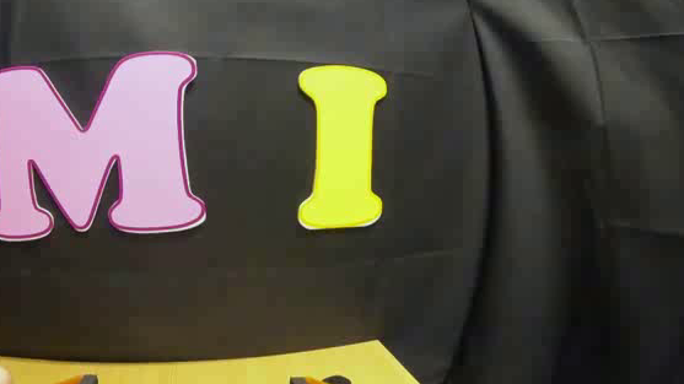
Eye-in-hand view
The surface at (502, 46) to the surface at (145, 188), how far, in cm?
80 cm
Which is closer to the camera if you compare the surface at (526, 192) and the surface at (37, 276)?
the surface at (37, 276)
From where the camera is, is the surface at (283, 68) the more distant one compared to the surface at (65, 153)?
yes
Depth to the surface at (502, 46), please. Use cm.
78 cm
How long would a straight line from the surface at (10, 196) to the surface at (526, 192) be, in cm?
94 cm
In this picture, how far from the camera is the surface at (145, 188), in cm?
52 cm
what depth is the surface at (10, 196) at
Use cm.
43 cm
